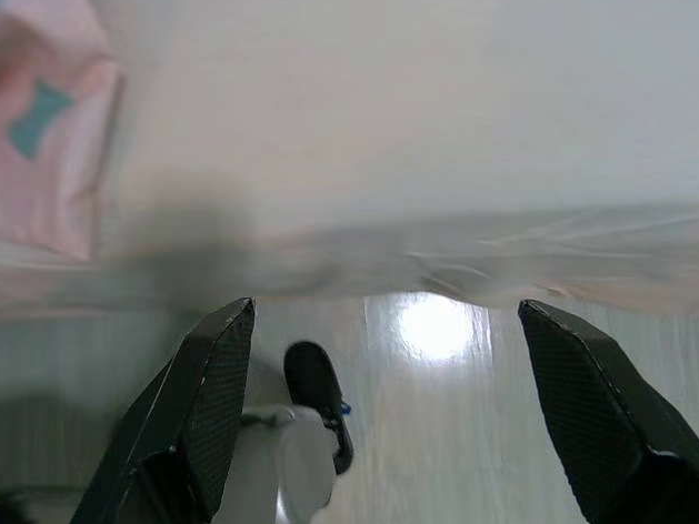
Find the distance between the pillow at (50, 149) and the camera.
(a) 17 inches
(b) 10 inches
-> b
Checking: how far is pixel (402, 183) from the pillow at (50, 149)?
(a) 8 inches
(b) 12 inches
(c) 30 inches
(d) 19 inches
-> a
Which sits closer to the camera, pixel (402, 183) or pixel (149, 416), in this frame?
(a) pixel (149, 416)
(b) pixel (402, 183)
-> a
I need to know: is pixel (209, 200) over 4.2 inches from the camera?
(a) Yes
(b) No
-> a
